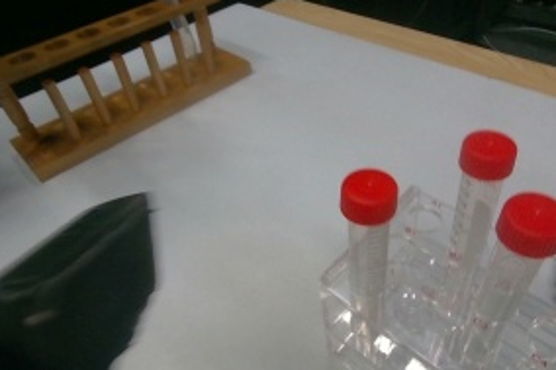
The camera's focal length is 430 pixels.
Quick check: how far is the wooden tube rack at pixel [89, 128] from the red cap at pixel [369, 185]? Measure in millimeters. 339 millimeters
Could you tell me the width of the red cap at pixel [369, 185]? Measure in millimeters. 19 millimeters
Looking at this picture, how long is the wooden tube rack at pixel [89, 128]? Measure in millimeters. 203 millimeters
